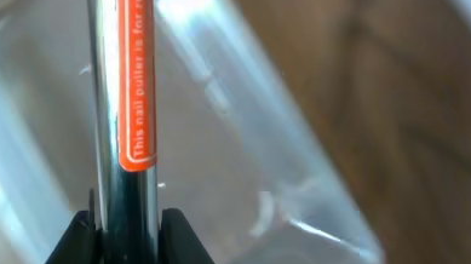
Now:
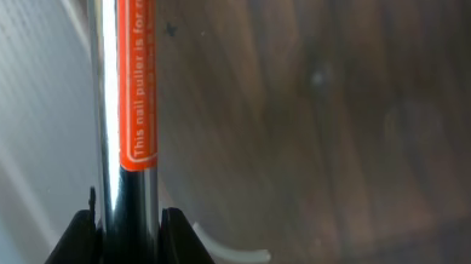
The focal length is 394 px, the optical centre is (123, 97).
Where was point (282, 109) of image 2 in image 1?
hidden
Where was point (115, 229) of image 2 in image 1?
on the gripper
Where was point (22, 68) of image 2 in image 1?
[15, 200]
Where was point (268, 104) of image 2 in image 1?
hidden
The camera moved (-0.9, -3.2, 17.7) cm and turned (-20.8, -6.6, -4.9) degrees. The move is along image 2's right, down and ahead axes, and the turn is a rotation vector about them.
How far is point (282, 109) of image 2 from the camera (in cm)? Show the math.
Same point in image 1: hidden, so can't triangulate
Depth by eye: about 16.7 cm
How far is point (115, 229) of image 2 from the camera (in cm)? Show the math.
Same point in image 1: it moves with the camera, so can't triangulate
Depth by eye: about 7.0 cm
